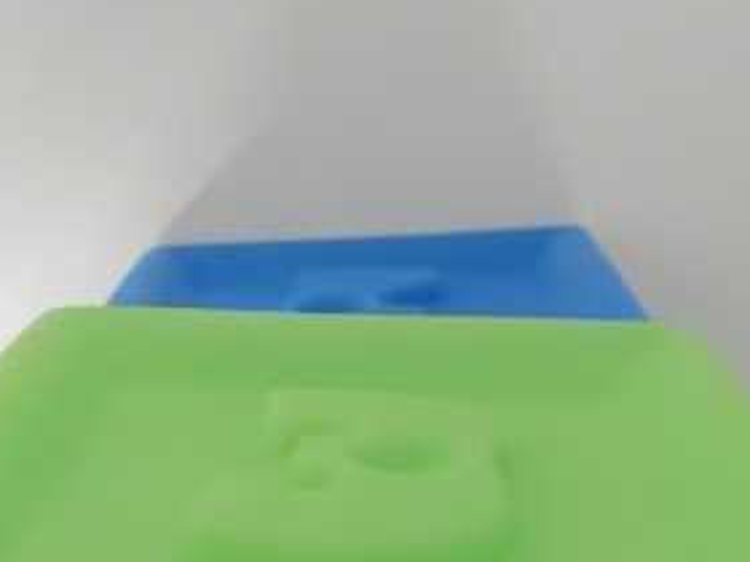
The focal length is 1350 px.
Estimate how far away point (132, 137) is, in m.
0.16
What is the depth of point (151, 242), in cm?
16.3
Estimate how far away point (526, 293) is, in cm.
14.1
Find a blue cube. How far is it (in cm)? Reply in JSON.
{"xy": [553, 271], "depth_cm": 14.8}
